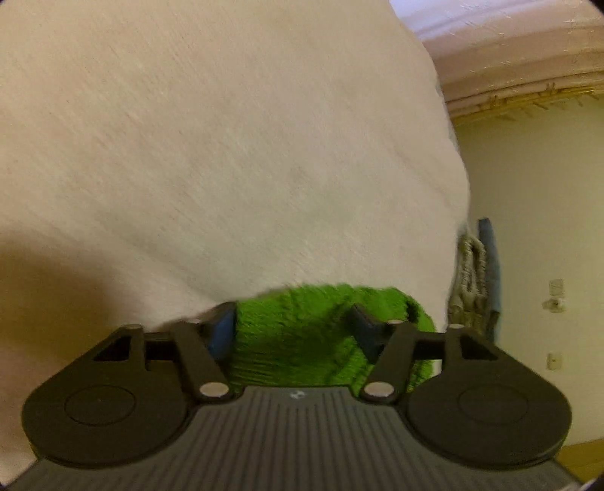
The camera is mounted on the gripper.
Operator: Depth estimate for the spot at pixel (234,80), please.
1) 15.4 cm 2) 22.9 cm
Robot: 1) 15.4 cm
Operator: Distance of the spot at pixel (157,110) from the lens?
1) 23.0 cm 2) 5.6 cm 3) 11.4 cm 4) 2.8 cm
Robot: 3) 11.4 cm
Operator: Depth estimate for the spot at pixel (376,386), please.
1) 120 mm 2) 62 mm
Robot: 2) 62 mm
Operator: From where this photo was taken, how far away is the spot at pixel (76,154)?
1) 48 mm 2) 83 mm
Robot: 2) 83 mm
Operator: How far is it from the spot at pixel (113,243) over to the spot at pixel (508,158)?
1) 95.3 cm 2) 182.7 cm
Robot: 2) 182.7 cm
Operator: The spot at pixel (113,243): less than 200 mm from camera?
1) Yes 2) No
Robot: 1) Yes
